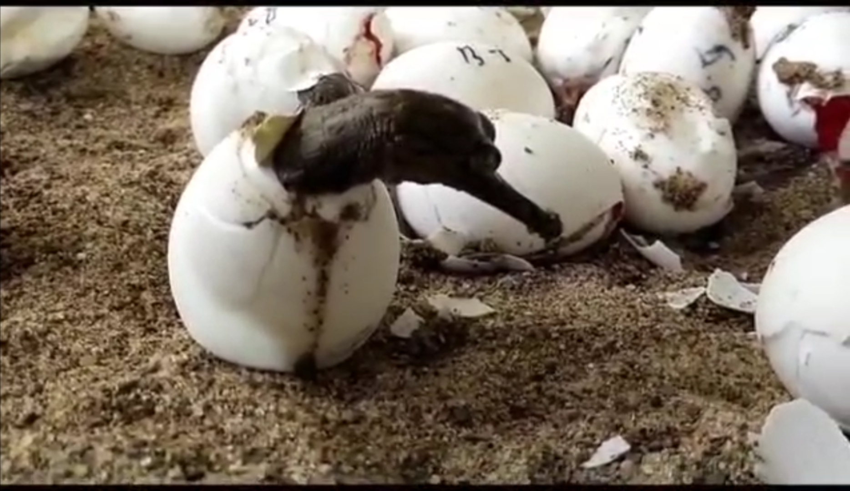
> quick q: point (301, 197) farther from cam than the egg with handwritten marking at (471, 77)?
no
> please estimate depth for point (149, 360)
0.820 metres
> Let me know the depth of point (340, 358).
0.831 metres
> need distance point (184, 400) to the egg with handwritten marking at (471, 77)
0.233 metres
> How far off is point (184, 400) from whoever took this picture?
0.797 metres
